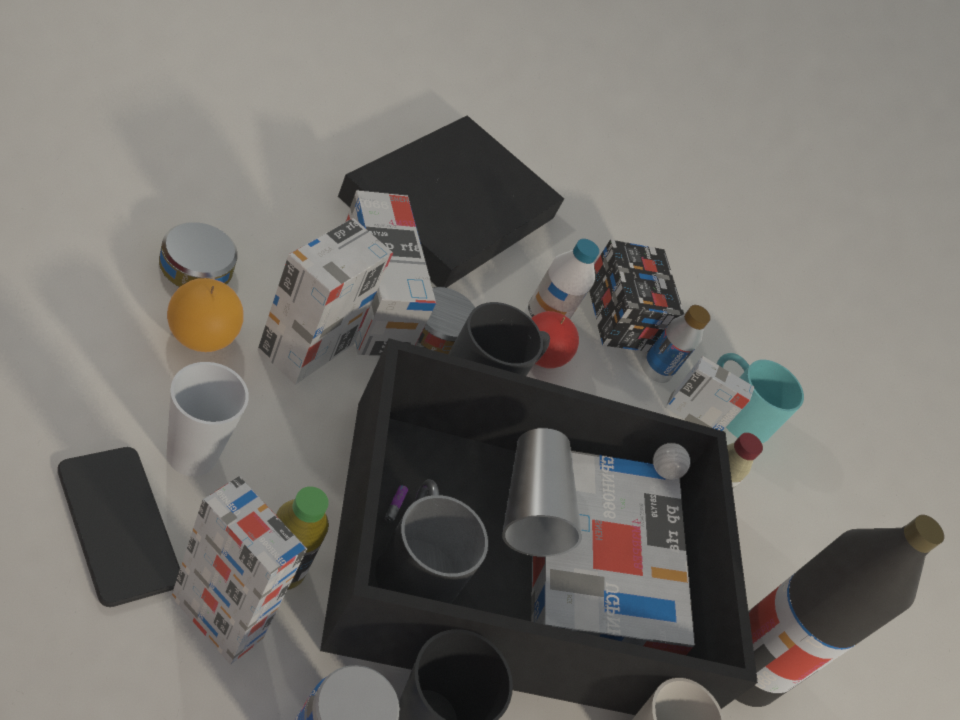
### depth check: the box at (709, 395) beyond the point at (287, 54)? Reply YES or NO.
NO

### Using depth, how far is the bottle at (675, 344) from the box at (709, 395)? (in centimetres) Digits only.
8

### Estimate the distance that separates the point at (73, 96) and the point at (156, 267). (in centimetres) Digits only.
29

### Length of the straight line joining the battery at (396, 503) and the ball at (671, 461)? (in centimetres) Digits only.
30

### What is the depth value of the battery at (396, 503)? (in centimetres) Digits only.
113

### What's nearer the camera in this picture, the ball at (671, 461) or the bottle at (675, 344)?
ball

### What depth does the camera see the point at (156, 267) at? (in centimetres) Digits only.
123

